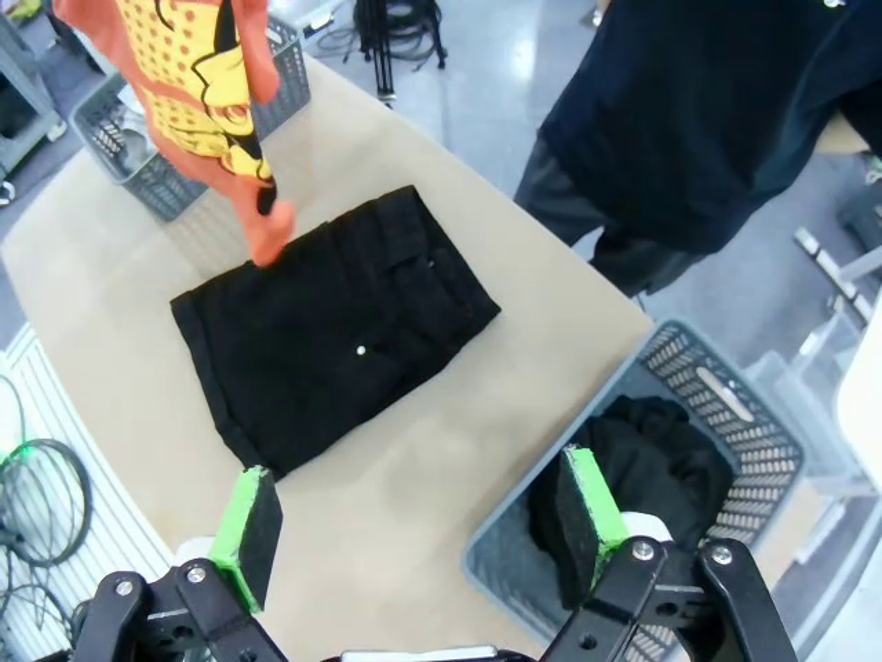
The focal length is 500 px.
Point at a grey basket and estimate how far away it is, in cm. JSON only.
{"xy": [675, 366], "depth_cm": 49.2}
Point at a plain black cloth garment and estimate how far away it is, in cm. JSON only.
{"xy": [310, 341], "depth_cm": 52.5}
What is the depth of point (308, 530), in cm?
50.8
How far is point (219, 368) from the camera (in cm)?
51.9
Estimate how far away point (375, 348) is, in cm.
51.7
